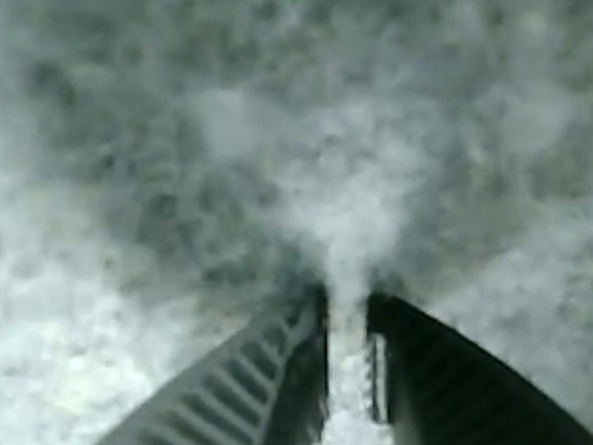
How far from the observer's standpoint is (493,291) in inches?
5.15

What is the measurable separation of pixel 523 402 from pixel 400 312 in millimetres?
26

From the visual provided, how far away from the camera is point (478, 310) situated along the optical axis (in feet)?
0.442

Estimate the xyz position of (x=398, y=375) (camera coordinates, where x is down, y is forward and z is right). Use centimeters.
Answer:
(2.0, 11.3, 1.3)

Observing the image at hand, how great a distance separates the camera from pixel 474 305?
133 mm

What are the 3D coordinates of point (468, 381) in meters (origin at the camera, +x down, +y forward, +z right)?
(0.020, 0.108, 0.022)

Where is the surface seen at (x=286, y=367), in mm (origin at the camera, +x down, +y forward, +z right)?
(19, 112, -1)

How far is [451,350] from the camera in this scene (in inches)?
4.50

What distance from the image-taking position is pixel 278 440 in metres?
0.103

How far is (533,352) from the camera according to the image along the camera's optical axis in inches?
5.74

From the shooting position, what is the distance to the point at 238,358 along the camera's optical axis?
0.372ft

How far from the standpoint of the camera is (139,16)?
0.087 m

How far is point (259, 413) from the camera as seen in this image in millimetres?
104
